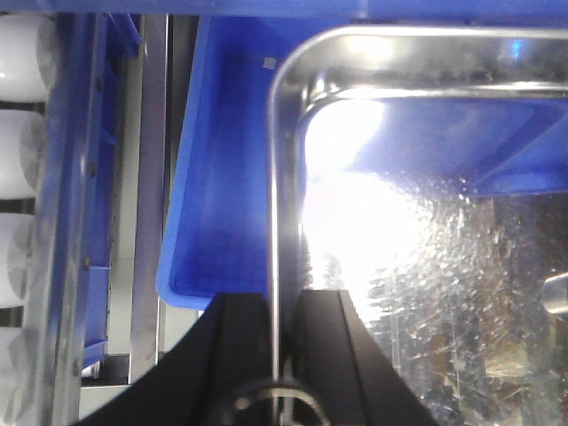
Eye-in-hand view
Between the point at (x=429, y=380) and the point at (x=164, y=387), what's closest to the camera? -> The point at (x=164, y=387)
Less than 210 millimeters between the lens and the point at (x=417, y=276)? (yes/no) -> Yes
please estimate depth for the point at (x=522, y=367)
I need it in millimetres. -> 176 millimeters
